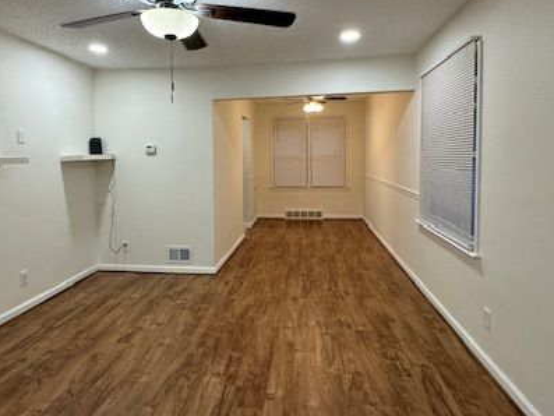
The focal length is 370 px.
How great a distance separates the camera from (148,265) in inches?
171

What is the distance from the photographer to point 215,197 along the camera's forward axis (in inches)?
167

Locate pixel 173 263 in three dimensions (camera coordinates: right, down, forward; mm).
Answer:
(-1216, 626, 4326)

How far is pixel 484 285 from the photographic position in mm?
2407

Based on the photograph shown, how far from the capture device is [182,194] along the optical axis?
4201 millimetres

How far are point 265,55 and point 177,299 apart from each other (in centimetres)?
255

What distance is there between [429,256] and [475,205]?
1127 mm

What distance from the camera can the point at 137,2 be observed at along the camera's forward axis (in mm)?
2277

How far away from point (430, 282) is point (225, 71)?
3.00 meters

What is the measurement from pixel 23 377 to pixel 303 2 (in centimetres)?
298

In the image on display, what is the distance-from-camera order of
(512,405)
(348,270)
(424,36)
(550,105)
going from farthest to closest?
1. (348,270)
2. (424,36)
3. (512,405)
4. (550,105)

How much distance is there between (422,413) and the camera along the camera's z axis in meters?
2.06

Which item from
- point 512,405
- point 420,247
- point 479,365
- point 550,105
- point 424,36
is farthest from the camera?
point 420,247

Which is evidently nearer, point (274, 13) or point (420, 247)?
point (274, 13)

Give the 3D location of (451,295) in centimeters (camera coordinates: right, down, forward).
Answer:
(135, 66, 297)

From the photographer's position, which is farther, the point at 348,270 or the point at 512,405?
the point at 348,270

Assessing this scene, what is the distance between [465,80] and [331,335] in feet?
6.89

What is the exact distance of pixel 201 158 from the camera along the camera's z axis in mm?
4122

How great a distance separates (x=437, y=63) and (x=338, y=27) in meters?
0.92

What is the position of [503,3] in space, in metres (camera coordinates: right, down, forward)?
(1.28, -1.17, 2.01)

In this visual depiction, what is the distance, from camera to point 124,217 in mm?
4280

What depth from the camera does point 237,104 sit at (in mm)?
5117

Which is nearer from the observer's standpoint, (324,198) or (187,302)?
(187,302)
